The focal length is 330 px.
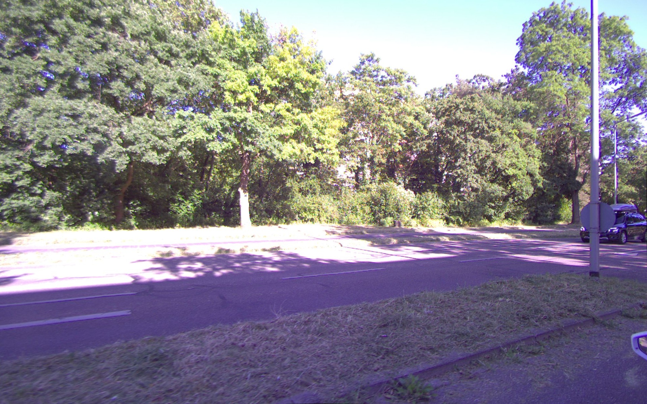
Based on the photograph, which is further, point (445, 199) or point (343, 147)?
point (343, 147)

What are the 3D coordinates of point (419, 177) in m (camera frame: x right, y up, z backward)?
(10.11, 2.77, -36.02)

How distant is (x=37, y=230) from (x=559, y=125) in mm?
44443

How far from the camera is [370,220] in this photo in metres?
28.8

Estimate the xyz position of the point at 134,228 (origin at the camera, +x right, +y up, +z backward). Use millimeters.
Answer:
(-10081, -1233, -17476)

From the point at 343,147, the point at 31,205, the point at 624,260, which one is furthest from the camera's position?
the point at 343,147

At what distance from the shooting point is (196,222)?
2454cm

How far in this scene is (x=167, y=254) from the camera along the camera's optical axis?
1144 centimetres

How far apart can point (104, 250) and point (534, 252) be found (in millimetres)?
14984

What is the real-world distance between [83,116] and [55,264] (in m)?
6.69

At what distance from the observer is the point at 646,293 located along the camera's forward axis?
5651 millimetres

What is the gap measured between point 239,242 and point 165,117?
6474mm

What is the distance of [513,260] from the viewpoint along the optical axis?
32.5ft

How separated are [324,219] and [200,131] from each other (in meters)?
15.7

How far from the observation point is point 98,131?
13.5m

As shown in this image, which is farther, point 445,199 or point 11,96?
point 445,199

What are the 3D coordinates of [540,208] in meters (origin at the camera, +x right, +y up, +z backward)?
(23.14, -0.44, -35.82)

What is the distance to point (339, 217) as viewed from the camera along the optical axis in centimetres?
2888

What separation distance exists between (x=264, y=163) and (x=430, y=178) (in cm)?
2357

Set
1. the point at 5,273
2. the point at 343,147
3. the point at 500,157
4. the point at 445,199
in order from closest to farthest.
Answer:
the point at 5,273
the point at 500,157
the point at 445,199
the point at 343,147

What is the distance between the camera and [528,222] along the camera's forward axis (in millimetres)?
31572

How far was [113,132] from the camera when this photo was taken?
1444 centimetres

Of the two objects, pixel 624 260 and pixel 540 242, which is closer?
pixel 624 260
